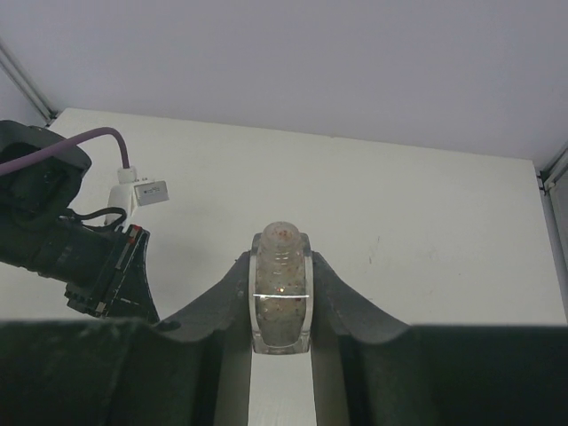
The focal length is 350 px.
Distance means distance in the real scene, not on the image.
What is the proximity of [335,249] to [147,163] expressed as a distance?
0.450 metres

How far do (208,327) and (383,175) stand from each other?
657 mm

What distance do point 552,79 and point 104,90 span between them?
0.898 metres

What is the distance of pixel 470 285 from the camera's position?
1.801 feet

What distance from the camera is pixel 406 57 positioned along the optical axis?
22.62 inches

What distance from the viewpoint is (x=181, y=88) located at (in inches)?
29.47

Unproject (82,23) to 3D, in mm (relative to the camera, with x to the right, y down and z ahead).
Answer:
(-399, -383, 677)

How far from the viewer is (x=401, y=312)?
0.531 metres

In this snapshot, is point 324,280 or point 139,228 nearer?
point 324,280

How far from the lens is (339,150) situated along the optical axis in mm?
731

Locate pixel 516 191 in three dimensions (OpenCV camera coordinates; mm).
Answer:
(434, -49, 644)

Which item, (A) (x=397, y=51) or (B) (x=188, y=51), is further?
(B) (x=188, y=51)

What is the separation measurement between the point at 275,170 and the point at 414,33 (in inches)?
13.48

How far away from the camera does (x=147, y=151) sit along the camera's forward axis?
2.537 ft

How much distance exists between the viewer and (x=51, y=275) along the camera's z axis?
32.6cm

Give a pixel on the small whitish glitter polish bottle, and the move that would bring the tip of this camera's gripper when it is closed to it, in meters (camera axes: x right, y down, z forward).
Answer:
(280, 286), offset (0.000, 0.004, -0.039)

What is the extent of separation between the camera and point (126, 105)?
0.832 meters

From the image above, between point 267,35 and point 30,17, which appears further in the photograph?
point 30,17
